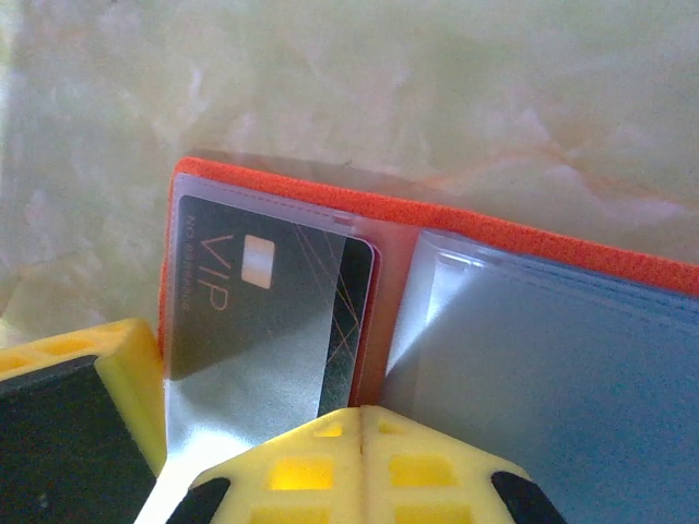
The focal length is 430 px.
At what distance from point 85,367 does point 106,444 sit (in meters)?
0.018

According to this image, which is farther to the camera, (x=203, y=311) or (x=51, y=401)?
(x=203, y=311)

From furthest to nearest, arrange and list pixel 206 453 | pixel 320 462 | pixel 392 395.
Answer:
pixel 206 453 → pixel 392 395 → pixel 320 462

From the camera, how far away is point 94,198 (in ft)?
0.431

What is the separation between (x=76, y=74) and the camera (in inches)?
4.97

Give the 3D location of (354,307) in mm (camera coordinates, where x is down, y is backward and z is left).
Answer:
(10, -93, 0)

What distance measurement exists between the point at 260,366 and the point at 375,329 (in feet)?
0.112

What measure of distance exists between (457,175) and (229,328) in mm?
68

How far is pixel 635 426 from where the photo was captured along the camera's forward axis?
0.241ft

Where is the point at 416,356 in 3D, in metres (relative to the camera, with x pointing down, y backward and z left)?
(0.020, -0.090, -0.014)

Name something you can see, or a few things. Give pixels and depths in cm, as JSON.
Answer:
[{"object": "black VIP credit card", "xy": [262, 295], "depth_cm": 10.3}]

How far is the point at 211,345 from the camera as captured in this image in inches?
4.51

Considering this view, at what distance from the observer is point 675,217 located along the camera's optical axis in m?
0.070

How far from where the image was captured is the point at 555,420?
0.260 ft

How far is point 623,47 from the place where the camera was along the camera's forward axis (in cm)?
6.9

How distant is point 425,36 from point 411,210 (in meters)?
0.034

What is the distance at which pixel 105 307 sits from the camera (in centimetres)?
13.8

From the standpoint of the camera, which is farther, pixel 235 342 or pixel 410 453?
pixel 235 342
